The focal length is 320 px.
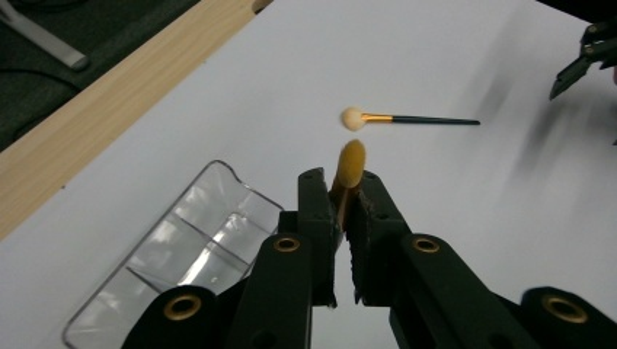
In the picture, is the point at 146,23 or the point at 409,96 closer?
the point at 409,96

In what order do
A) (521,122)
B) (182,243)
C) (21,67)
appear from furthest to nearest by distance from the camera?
(21,67) > (521,122) > (182,243)

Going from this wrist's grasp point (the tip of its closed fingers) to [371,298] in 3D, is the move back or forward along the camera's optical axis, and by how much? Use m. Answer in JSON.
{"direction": "back", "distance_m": 0.029}

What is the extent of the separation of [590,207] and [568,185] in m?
0.029

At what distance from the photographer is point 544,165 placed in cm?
35.5

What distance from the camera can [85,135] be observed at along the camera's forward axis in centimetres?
34.9

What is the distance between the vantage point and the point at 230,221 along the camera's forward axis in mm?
296

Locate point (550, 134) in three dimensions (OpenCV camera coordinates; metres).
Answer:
(0.292, -0.047, 0.375)

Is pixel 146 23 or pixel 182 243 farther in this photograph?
pixel 146 23

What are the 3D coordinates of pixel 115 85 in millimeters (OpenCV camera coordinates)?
(-232, -108, 379)

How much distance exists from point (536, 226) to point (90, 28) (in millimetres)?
1641

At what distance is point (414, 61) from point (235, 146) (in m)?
0.254

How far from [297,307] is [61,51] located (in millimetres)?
1555

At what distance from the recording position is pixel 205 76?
1.205 feet

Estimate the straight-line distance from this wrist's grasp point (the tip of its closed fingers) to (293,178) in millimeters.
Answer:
210

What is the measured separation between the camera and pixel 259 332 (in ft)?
0.167

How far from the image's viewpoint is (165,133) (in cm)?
33.1

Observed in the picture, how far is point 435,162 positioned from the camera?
0.344 m

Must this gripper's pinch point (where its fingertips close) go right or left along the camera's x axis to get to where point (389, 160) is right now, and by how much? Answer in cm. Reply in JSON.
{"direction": "right", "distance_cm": 7.8}

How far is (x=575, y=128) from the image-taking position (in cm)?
38.2

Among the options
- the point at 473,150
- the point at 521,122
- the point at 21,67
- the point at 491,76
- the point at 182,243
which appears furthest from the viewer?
the point at 21,67

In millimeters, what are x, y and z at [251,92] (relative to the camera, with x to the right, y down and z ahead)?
(-65, -94, 363)

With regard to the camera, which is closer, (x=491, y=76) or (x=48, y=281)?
(x=48, y=281)

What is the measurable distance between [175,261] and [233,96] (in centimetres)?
19.0

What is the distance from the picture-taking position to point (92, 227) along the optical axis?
0.285m

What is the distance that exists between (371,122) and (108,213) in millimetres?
283

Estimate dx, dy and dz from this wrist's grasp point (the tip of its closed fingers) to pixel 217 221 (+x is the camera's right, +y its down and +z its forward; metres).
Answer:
(-0.092, 0.037, 0.174)
